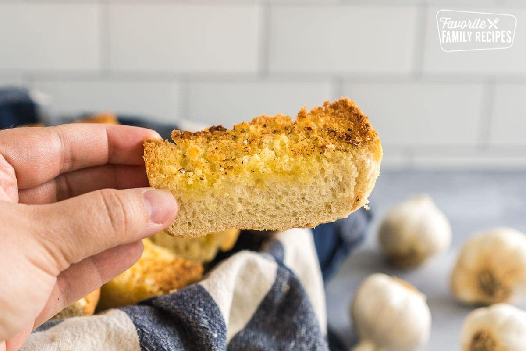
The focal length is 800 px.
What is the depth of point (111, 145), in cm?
37.0
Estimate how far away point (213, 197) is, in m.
0.33
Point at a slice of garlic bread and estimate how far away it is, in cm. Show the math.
Location: (268, 171)
Endpoints: (152, 186), (379, 155)
Span in pixels = sqrt((379 - 152)**2 + (186 - 155)**2) = 229 px
Actual span ~ 9.5 cm
Depth = focal length * actual span / span in pixels = 800 * 9.5 / 229 = 33.2 cm
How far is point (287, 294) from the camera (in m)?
0.37
